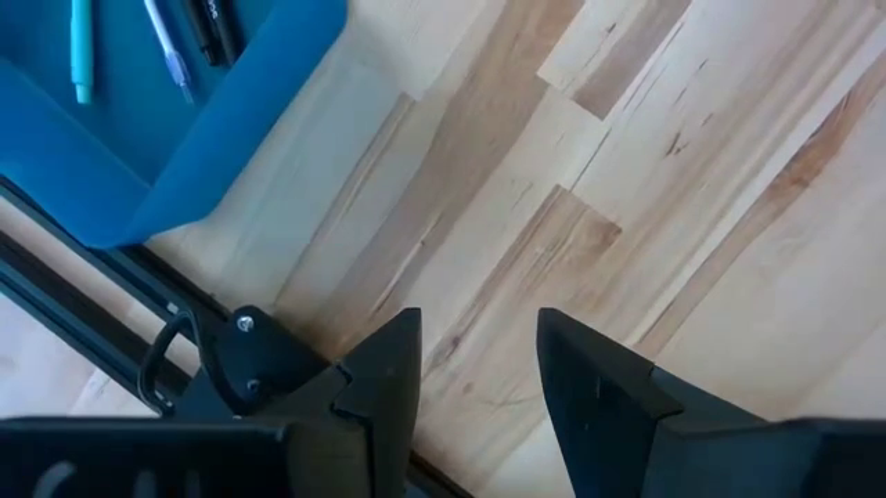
Right now, the translucent purple pen is twenty-six centimetres from the gripper tips.
Before approaching the blue bin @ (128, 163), the arm must first move twenty-one centimetres left and one centimetre up.
The forward distance from the fingertips along the gripper's axis to the blue bin is nineteen centimetres.
